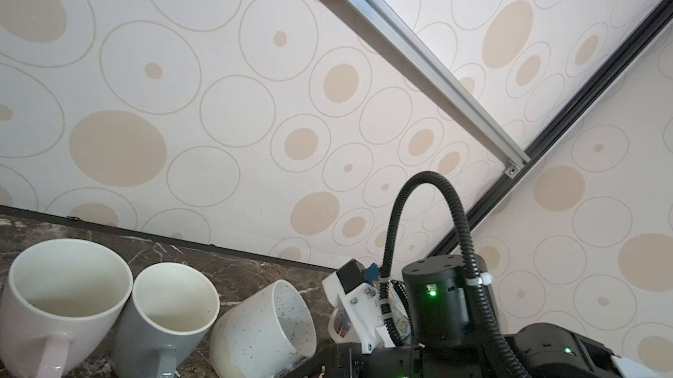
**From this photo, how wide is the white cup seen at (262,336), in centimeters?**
8.0 centimeters

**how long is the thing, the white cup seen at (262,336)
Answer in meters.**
0.121 meters

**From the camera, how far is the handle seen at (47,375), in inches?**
9.2 inches

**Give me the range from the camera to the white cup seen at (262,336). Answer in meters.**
0.340 meters

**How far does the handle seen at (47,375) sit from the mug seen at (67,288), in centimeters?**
9.2 centimeters

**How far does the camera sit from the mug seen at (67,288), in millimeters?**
301 millimeters

